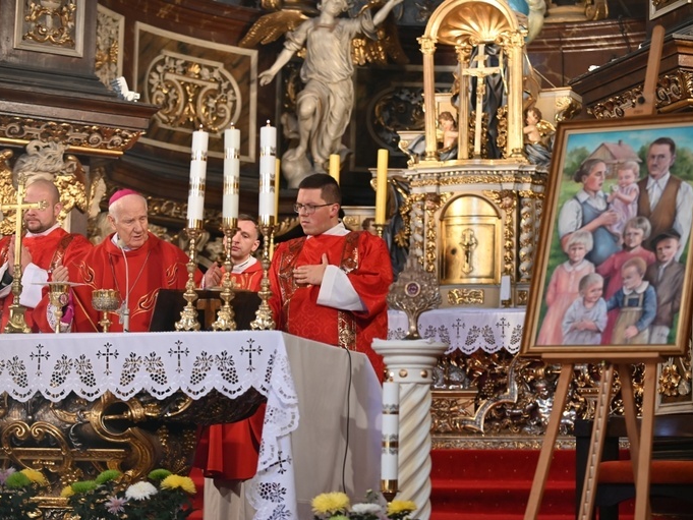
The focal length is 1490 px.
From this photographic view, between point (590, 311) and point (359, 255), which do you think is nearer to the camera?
point (590, 311)

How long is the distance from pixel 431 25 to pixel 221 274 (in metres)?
4.12

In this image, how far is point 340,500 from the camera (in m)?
5.50

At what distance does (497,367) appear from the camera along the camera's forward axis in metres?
9.64

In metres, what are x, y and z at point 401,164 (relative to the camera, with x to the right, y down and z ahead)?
(0.45, -0.78, 12.20)

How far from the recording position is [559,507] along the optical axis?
26.7 feet

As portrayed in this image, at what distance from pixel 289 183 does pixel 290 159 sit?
196mm

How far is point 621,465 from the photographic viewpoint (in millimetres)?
6335

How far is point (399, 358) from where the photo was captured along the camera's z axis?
6.54 metres

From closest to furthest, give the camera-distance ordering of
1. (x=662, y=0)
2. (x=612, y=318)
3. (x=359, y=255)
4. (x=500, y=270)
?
(x=612, y=318) < (x=359, y=255) < (x=662, y=0) < (x=500, y=270)

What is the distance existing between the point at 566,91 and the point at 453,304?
6.20 ft

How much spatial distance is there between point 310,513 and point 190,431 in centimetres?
63

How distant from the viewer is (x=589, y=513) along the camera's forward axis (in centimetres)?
576

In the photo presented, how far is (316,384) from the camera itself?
628 cm

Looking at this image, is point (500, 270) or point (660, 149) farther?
point (500, 270)

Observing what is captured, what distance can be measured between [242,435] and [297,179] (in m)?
5.41

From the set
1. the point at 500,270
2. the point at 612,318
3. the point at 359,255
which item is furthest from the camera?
the point at 500,270

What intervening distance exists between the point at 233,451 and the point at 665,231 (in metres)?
2.16

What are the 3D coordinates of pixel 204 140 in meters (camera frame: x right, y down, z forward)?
(-0.59, -0.50, 6.22)

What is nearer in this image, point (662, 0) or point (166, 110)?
point (662, 0)

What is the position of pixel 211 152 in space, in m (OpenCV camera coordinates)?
(-1.07, -0.86, 11.81)

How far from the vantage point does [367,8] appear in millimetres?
11853

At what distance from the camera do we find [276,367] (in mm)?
5756
